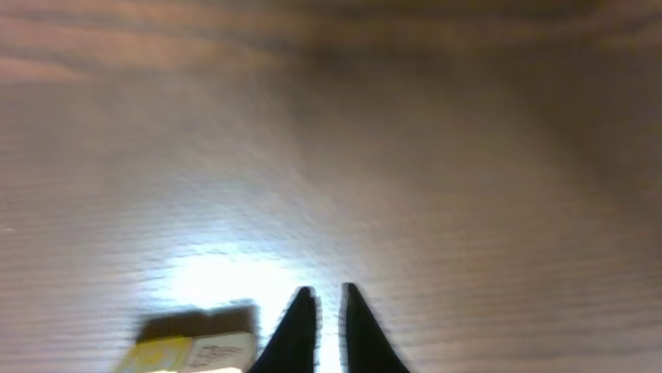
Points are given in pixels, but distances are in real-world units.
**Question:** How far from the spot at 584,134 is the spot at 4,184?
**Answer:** Best guess: 28.5 centimetres.

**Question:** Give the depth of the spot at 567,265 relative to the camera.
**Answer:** Maybe 20.6 centimetres.

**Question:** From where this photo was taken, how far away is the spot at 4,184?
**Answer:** Its depth is about 17.5 centimetres.

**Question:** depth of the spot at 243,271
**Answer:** The camera is 19.1 centimetres from the spot at 243,271.

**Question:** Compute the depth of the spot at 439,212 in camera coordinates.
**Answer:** 19.6 centimetres.

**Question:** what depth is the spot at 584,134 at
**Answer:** About 19.7 centimetres.

